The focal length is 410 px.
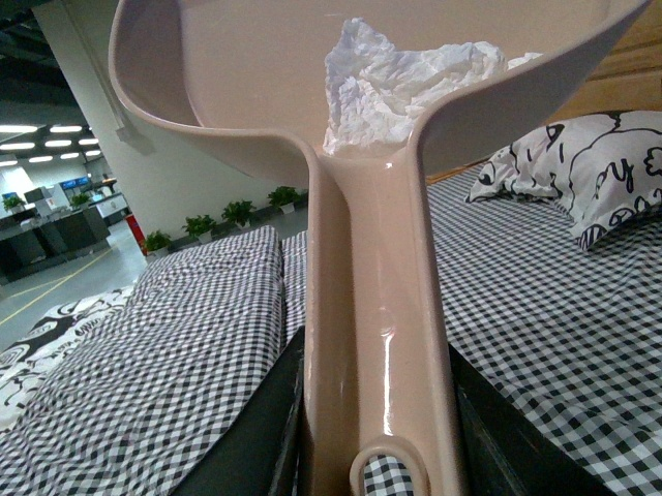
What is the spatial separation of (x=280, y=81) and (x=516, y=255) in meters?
0.82

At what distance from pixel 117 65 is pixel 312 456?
0.18 m

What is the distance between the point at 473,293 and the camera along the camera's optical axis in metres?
0.80

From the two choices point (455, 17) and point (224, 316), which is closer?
point (455, 17)

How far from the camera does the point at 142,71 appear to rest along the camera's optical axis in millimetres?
189

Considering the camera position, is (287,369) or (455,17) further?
(455,17)

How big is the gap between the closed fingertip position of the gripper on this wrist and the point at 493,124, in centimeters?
7.0

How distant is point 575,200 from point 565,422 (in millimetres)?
649

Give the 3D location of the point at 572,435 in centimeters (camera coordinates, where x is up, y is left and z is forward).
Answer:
(-19.9, -26.5, 44.8)

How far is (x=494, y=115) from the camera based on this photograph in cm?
11.2

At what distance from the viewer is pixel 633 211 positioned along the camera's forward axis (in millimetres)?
771

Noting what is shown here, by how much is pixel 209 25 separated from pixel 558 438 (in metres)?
0.51

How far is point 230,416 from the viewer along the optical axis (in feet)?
1.89

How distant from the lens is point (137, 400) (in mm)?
668

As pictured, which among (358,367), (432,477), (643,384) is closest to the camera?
(432,477)

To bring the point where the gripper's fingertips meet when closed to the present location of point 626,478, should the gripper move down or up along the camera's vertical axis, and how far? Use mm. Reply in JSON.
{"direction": "down", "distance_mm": 193}

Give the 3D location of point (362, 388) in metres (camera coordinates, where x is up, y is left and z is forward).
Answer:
(-0.029, -0.007, 0.089)

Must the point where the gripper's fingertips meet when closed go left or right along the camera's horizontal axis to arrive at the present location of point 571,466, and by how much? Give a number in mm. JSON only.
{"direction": "right", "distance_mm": 28}

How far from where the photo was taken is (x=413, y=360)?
0.276 ft

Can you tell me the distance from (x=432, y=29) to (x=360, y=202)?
11.0 centimetres

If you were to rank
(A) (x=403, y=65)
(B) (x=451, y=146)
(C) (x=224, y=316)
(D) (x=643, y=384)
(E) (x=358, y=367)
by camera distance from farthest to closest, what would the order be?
(C) (x=224, y=316), (D) (x=643, y=384), (A) (x=403, y=65), (B) (x=451, y=146), (E) (x=358, y=367)

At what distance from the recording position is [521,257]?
2.878 feet

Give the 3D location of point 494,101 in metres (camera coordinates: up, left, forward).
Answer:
(0.039, -0.042, 0.106)

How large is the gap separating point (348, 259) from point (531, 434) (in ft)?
0.18

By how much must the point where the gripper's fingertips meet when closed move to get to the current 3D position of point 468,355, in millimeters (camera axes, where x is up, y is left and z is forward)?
(-135, -201, 527)

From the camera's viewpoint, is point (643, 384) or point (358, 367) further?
point (643, 384)

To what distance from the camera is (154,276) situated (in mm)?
1403
